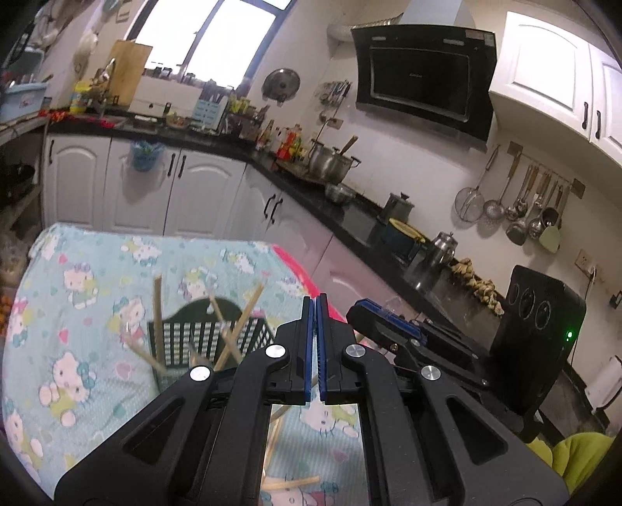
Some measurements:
Input: Is the dark green slotted utensil basket at pixel column 175, row 342 less than 13 centimetres out from the lens?
Output: No
Input: From this vantage point, how far off is point column 165, row 166? Round it. Say it as you would aloud.
Output: One hundred five centimetres
Input: Who's farther from the camera here, point column 483, row 129 or point column 400, row 63?
Output: Point column 400, row 63
Input: Quick one: depth of point column 165, row 122? Round it. Say it as you would aloud.
Output: One hundred twenty-three centimetres
Input: Relative to the camera, is point column 226, row 204 nearer than point column 207, row 273?
Output: No
Input: What's the distance to point column 291, row 436 from the camera position? Round it. Say it as you would aloud.
Output: Twenty-nine centimetres
Input: how far apart the dark green slotted utensil basket at pixel column 175, row 342 and point column 165, row 122
Round it. Say it as you would aloud.
Output: One hundred fifty-seven centimetres
